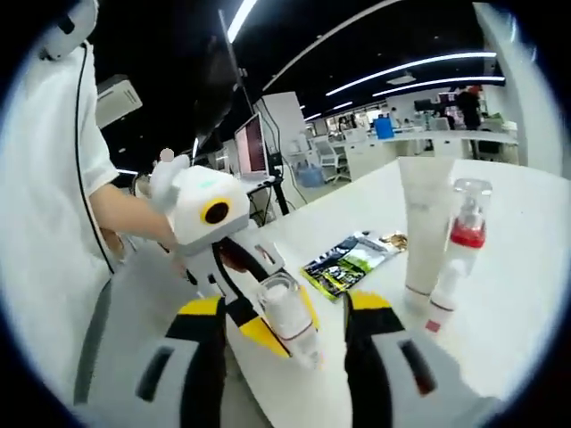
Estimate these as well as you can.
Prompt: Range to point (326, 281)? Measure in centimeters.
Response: That's 29.2 centimeters.

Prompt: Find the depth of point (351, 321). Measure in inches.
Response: Depth: 3.1 inches.

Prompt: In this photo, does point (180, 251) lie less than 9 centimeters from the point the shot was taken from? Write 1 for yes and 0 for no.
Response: 0

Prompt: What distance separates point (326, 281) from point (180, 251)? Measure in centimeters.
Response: My estimate is 23.2 centimeters.

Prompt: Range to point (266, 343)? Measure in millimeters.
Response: That's 124 millimeters.

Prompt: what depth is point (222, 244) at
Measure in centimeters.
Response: I'd estimate 18.0 centimeters.

